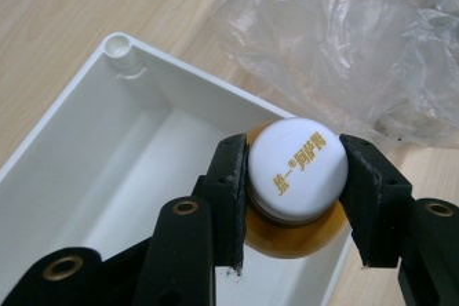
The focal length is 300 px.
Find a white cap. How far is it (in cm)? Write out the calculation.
Location: (298, 164)
Edge pixels: (297, 119), (297, 222)
Size in the image = 222 − 119 = 103 px
Actual size ≈ 3.2 cm
Distance = focal length × actual size / size in the image = 300 × 3.2 / 103 = 9.3 cm
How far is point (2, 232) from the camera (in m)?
0.181
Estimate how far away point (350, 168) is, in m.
0.093
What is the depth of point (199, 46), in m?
0.288
